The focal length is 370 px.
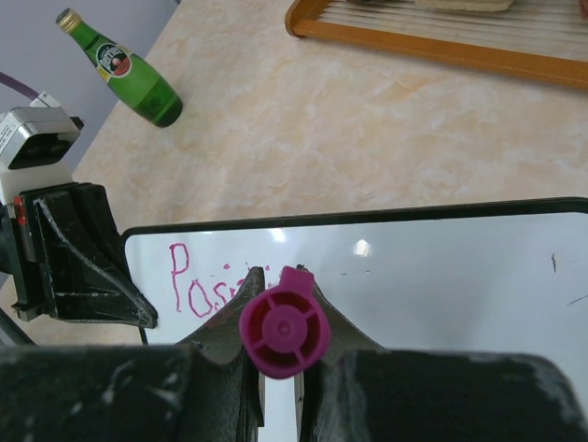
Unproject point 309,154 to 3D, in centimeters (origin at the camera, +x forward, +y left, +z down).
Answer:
(41.6, -1.8, -7.5)

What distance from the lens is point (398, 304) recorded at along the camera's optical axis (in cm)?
18.2

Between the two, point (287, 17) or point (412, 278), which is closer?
point (412, 278)

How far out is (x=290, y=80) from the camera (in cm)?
48.7

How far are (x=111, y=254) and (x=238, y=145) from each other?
0.243 meters

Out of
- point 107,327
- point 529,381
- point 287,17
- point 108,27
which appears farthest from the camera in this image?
point 108,27

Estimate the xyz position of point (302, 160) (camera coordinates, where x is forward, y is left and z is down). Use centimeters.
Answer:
(41.7, -1.0, -6.9)

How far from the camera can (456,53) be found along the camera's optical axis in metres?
0.355

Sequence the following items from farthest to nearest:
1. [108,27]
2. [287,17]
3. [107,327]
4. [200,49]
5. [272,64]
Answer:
[108,27] > [200,49] > [272,64] > [287,17] > [107,327]

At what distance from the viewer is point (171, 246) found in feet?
0.821

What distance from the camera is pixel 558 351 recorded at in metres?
0.154

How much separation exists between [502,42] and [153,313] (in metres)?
0.404

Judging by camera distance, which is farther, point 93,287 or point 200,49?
point 200,49

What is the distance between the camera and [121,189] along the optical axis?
0.566 metres

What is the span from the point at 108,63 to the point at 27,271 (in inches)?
13.02

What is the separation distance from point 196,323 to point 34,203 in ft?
0.472

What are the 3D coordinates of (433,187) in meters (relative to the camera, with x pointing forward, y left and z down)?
(0.331, -0.126, -0.030)

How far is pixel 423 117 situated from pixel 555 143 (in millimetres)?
117

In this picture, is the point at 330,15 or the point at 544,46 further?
the point at 330,15

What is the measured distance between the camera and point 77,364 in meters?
0.034

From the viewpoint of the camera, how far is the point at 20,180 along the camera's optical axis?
0.264 metres

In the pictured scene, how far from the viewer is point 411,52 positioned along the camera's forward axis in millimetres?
385

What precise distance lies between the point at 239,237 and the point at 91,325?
35.8 cm
